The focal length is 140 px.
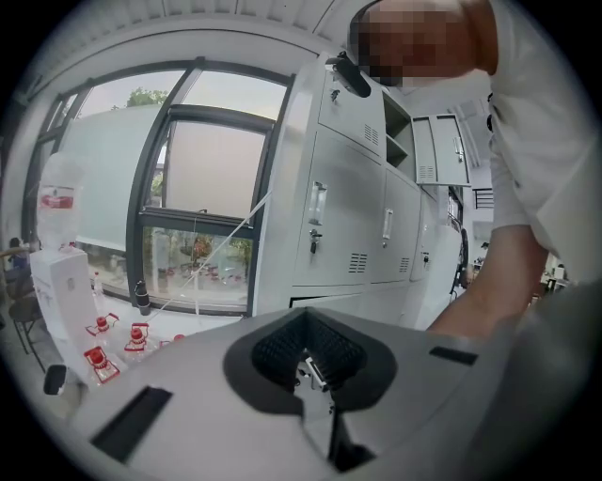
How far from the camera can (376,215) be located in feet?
1.412

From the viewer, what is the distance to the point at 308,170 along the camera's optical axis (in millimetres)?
331

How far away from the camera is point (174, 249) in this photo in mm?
815

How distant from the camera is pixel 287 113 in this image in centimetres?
84.6

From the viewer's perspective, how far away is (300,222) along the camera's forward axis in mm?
335

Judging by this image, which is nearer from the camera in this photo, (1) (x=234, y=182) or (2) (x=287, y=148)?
(2) (x=287, y=148)

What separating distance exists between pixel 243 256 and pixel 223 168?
2.313ft

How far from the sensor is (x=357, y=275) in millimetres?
423

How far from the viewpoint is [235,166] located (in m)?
0.983

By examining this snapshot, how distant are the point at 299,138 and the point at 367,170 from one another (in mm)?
229

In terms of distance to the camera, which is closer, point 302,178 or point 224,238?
point 302,178

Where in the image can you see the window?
[203,216]

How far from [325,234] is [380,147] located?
38.7cm

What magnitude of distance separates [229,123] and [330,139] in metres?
1.020

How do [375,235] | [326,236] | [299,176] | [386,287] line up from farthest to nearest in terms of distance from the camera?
[386,287]
[375,235]
[326,236]
[299,176]

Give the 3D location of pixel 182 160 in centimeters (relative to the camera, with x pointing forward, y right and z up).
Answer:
(83.9, -93.4, 61.0)

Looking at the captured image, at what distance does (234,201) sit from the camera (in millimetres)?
1043

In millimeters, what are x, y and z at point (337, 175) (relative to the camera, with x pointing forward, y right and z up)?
(362, 96, 170)
